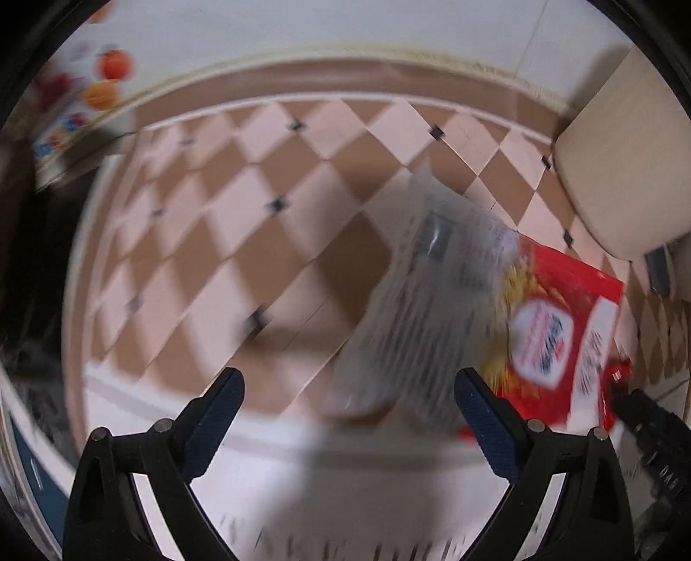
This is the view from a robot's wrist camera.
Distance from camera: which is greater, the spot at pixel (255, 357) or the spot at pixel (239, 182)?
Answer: The spot at pixel (239, 182).
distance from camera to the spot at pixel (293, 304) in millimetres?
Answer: Around 202 millimeters.
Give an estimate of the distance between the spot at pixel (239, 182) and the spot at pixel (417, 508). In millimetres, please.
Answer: Around 338 millimeters.
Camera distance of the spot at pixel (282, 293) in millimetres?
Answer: Around 204 millimeters.
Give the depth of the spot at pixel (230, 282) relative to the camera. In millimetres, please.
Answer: Around 207 millimeters.
